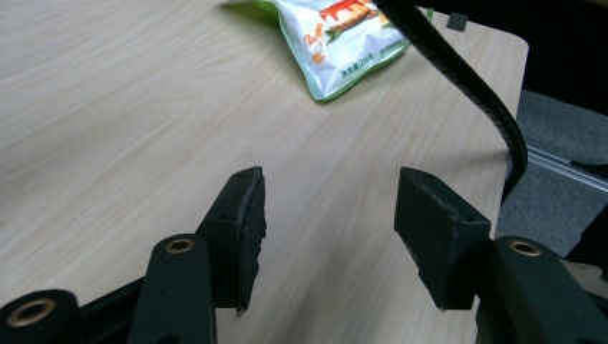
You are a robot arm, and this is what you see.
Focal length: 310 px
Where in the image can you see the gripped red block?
I can't spot any gripped red block.

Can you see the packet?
Yep.

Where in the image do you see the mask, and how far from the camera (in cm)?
I don't see the mask anywhere in the frame.

